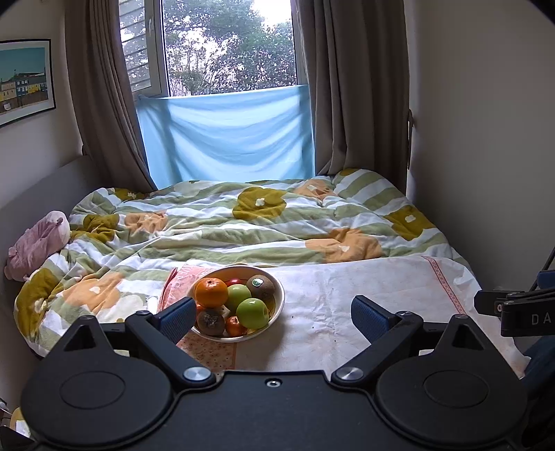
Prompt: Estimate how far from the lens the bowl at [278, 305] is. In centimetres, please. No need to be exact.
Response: Approximately 47 cm.

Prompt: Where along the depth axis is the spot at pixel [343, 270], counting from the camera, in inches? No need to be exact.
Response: 23 in from the camera.

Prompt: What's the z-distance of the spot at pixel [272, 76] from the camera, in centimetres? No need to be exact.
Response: 142 cm.

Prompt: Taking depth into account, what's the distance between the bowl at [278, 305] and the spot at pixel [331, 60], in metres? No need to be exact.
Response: My estimate is 1.29 m.

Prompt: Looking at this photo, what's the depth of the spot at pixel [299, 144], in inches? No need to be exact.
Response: I'd estimate 65 in.

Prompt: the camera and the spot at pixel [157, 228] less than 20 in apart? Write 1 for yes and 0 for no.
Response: 0

